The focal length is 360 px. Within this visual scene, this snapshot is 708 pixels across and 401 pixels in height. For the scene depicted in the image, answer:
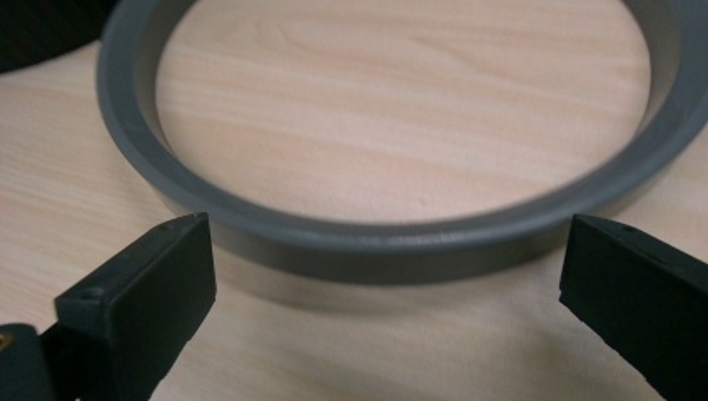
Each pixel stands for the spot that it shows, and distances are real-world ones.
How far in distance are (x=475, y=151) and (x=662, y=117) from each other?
0.057m

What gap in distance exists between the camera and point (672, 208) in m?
0.119

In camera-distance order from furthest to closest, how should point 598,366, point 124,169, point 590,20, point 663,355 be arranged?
point 590,20, point 124,169, point 598,366, point 663,355

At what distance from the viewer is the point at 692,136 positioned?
10.7 centimetres

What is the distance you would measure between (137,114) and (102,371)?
110 mm

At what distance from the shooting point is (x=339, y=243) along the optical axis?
3.87 inches

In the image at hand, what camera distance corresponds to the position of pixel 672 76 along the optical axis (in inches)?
5.00

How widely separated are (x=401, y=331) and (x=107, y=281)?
7.8cm

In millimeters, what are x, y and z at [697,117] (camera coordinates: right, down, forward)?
(105, -25, 109)

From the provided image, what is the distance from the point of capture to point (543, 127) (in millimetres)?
139

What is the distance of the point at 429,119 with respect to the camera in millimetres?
146

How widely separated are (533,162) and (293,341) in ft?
0.340

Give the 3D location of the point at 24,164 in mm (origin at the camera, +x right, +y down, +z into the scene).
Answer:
(-140, -16, 153)

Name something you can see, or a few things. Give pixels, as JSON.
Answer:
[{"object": "grey ring", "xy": [368, 239]}]

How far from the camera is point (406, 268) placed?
10.4cm

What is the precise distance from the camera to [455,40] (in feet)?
0.555

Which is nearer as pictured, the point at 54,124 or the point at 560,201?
the point at 560,201

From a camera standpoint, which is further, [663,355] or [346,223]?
[346,223]
